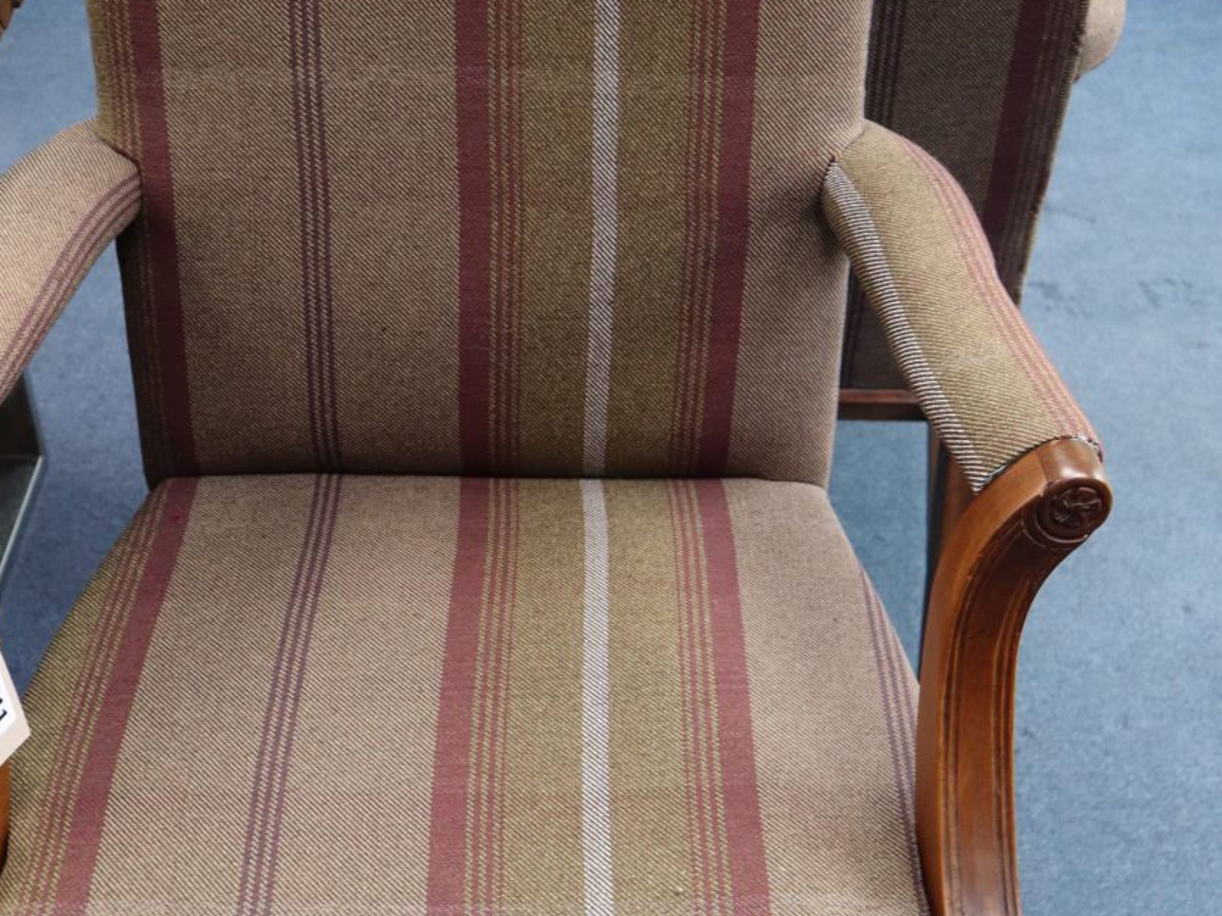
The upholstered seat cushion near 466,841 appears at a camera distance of 137.9 centimetres.
